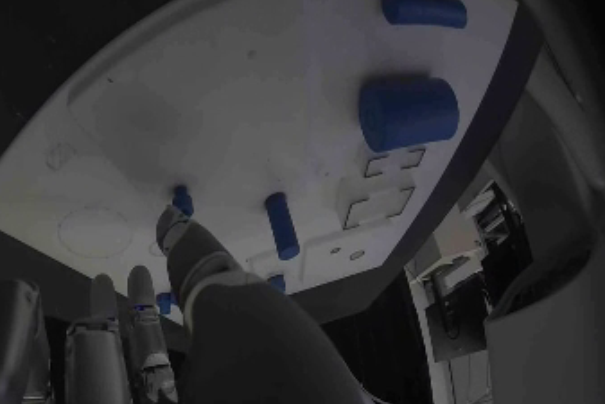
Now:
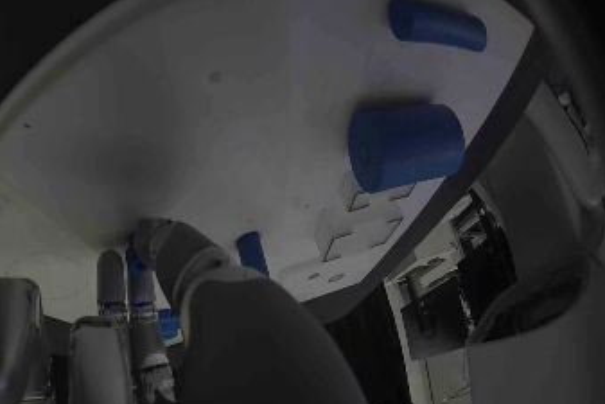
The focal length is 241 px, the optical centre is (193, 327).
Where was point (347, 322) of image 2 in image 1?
[371, 321]
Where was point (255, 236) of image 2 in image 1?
[282, 197]
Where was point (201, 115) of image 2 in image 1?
[241, 85]
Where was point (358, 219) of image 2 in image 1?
[373, 186]
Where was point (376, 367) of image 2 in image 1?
[399, 365]
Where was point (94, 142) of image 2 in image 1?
[159, 100]
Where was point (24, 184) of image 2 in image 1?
[97, 130]
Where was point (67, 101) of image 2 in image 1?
[143, 65]
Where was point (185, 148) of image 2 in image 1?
[228, 110]
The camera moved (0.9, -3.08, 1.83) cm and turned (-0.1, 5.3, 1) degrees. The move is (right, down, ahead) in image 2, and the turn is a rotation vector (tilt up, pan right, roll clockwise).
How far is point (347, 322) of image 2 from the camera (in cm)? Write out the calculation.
In image 1: (371, 321)
Lens distortion: too large to triangulate
Depth by eye: about 122.8 cm
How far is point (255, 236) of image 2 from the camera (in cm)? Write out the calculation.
In image 1: (282, 197)
Lens distortion: too large to triangulate
Depth by eye: about 14.4 cm
